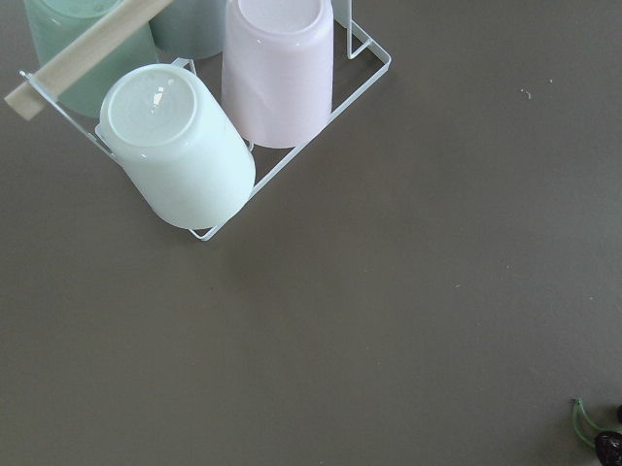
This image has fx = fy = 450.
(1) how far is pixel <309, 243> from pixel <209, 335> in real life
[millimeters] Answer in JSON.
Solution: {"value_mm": 111}
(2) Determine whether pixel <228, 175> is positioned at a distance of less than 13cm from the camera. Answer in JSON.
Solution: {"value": false}
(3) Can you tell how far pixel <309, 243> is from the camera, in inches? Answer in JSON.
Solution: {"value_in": 14.9}
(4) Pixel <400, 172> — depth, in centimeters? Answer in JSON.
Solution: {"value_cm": 39.1}
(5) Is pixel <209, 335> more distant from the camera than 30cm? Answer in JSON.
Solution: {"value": true}
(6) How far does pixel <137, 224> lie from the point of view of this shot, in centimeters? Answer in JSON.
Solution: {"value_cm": 37.8}
